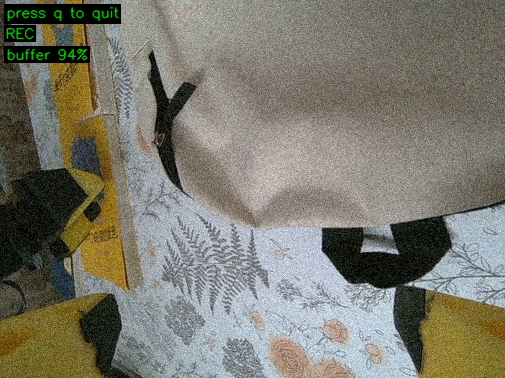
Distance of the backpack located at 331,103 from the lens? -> 15.3 centimetres.
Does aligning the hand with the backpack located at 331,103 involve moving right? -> Yes.
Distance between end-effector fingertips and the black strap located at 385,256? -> 10.6 centimetres.
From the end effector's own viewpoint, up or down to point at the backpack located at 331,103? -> Up.
